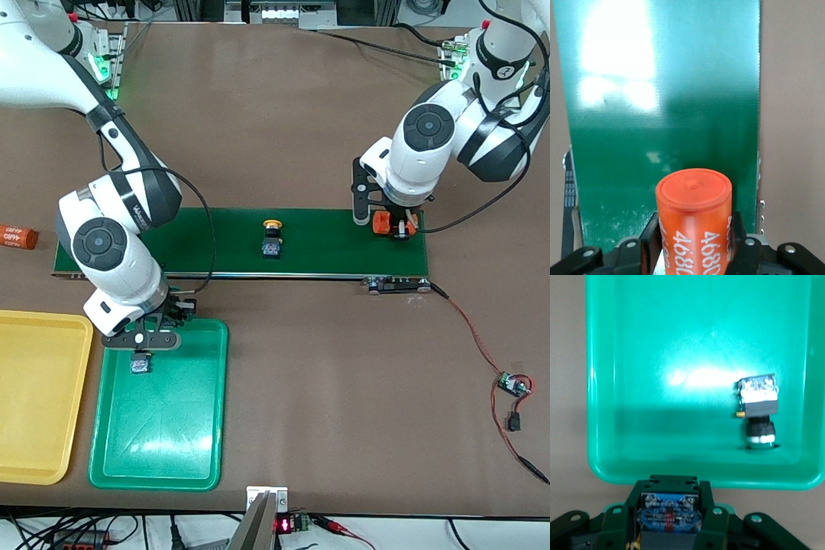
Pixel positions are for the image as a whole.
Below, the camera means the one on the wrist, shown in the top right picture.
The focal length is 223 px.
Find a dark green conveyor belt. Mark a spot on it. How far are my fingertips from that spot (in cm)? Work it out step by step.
Where the fingertips would meet: at (697, 223), depth ≈ 16.4 cm
Dark green conveyor belt: at (663, 114), depth ≈ 17.2 cm
Forward = object depth - fingertip depth = 17.2 - 16.4 = 0.8 cm
Right of the fingertips ≈ -2.6 cm
Down from the fingertips ≈ -8.2 cm
Straight-line distance = sqrt(forward^2 + right^2 + down^2) = sqrt(0.8^2 + (-2.6)^2 + (-8.2)^2) = 8.6 cm
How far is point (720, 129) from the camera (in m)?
0.175
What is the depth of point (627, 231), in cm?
19.0
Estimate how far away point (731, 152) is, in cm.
17.9
